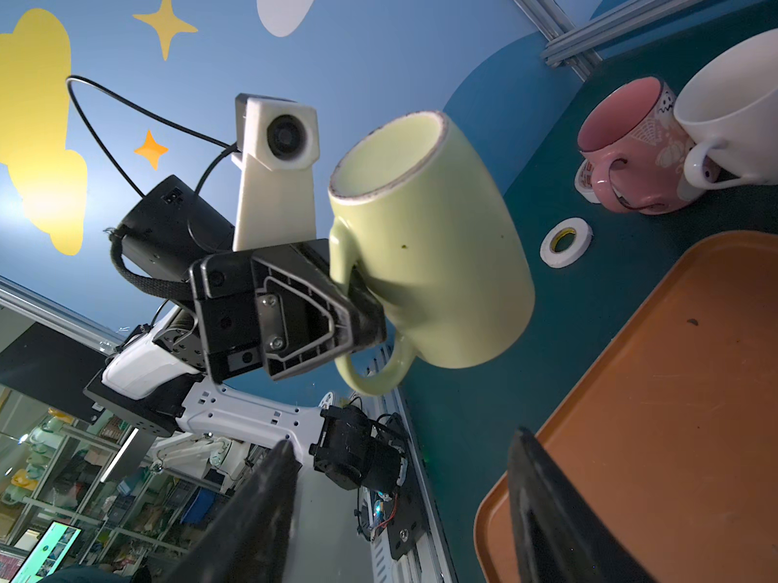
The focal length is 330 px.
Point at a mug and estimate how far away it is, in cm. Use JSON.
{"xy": [423, 229], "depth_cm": 12.1}
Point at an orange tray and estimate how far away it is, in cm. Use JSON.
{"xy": [695, 436], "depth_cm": 25.2}
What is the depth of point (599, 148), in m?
0.352
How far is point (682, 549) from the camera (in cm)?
22.8
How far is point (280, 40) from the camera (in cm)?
58.8
